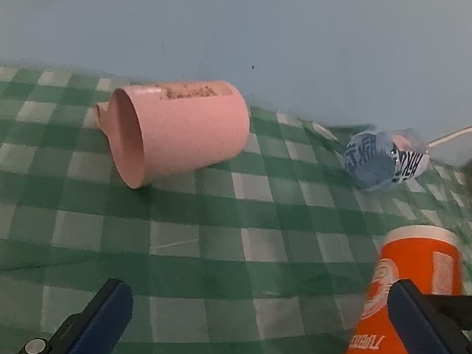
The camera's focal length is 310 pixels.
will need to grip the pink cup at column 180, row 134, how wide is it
Approximately 6.7 centimeters.
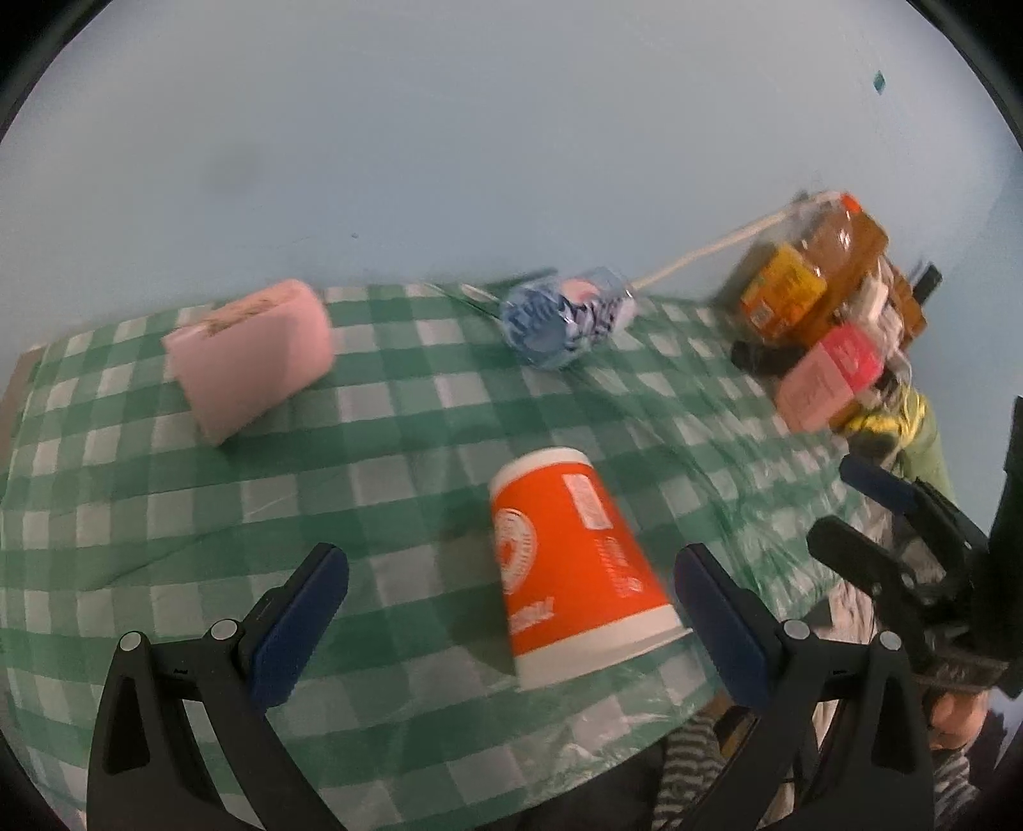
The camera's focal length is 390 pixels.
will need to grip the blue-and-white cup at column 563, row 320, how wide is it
Approximately 6.6 centimeters.
